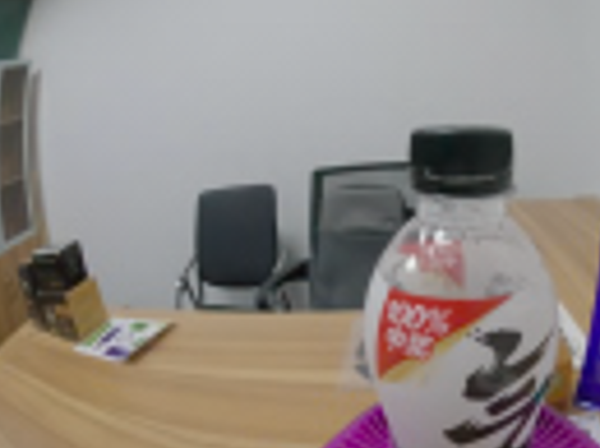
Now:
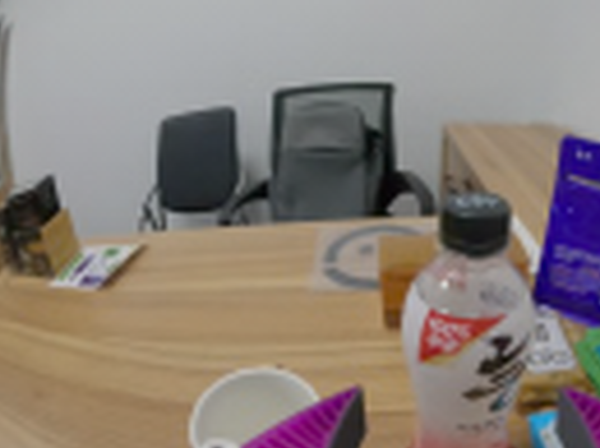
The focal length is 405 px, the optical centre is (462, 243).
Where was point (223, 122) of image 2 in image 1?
[263, 199]
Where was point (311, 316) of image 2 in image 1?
[339, 415]
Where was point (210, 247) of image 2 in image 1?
[239, 332]
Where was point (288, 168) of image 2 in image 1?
[327, 250]
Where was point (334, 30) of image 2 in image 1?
[372, 108]
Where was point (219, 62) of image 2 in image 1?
[257, 138]
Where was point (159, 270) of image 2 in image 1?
[186, 351]
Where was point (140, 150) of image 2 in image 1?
[179, 220]
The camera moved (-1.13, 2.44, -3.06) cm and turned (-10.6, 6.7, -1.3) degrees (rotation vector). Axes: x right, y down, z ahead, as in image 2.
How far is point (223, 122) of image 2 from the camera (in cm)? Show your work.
Same point in image 1: (263, 199)
Lens distortion: too large to triangulate
Estimated depth ≈ 123.4 cm
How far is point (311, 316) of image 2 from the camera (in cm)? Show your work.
Same point in image 1: (339, 415)
Lens distortion: too large to triangulate
Estimated depth ≈ 42.6 cm
